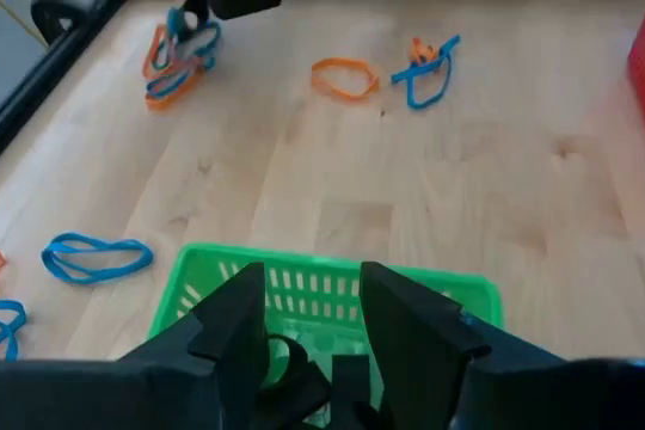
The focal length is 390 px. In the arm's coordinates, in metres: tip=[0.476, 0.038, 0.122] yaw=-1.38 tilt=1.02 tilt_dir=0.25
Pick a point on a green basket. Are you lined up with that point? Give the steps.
Green basket: at (312, 282)
Going straight down, the gripper lands at: (320, 383)
Error right in the image ≈ -0.001 m
Error up in the image ≈ 0.043 m
Image right, in the arm's axes = (cos(yaw), sin(yaw)) = (cos(-1.38), sin(-1.38)) = (0.190, -0.982)
Image up, in the arm's axes = (-sin(yaw), cos(yaw)) = (0.982, 0.190)
Move = error right × image right + error up × image up = -0.001 × (0.190, -0.982) + 0.043 × (0.982, 0.190) = (0.042, 0.009) m
Goal = tip + move = (0.476, 0.038) + (0.042, 0.009) = (0.518, 0.047) m
Length of the move = √(0.042² + 0.009²) = 0.043 m
Lined up (within 0.02 m)? 0.043 ≥ 0.02, so no
